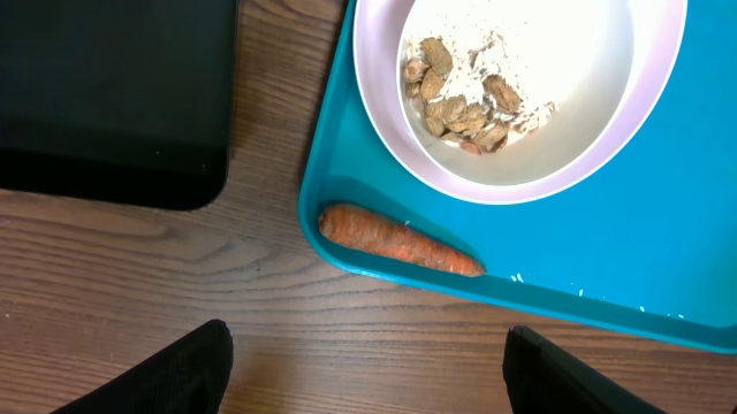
For the teal tray at (617, 248) to be centred across the width of the image, it must move to the left.
The carrot, compared to the teal tray at (617, 248), appears on the left side in the image.
